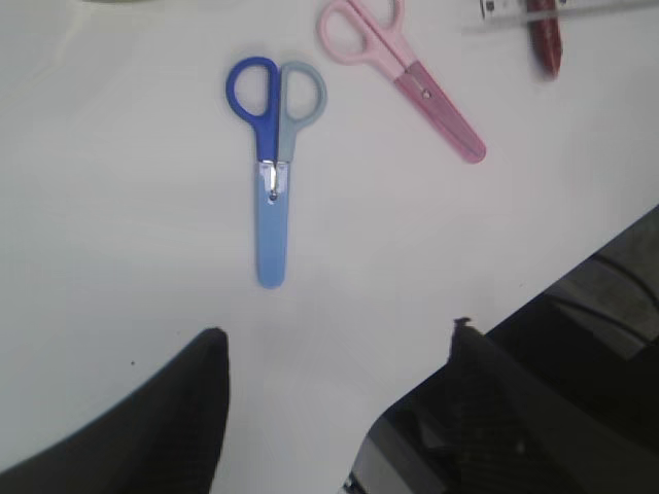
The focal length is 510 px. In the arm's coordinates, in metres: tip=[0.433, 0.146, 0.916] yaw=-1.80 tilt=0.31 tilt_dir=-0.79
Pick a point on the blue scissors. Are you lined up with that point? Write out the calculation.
Blue scissors: at (273, 170)
Where the gripper would land: (286, 258)
Offset right in the picture ≈ -0.007 m
Offset up in the picture ≈ 0.047 m
Picture right, in the arm's axes = (cos(yaw), sin(yaw)) = (cos(-1.80), sin(-1.80)) = (-0.227, -0.974)
Picture up, in the arm's axes = (-sin(yaw), cos(yaw)) = (0.974, -0.227)
Move = offset right × picture right + offset up × picture up = -0.007 × (-0.227, -0.974) + 0.047 × (0.974, -0.227) = (0.047, -0.004) m
New position = tip + move = (0.433, 0.146) + (0.047, -0.004) = (0.480, 0.142) m
Distance to move = √(0.047² + (-0.004)²) = 0.047 m
Lined up (within 0.02 m)? 0.047 ≥ 0.02, so no
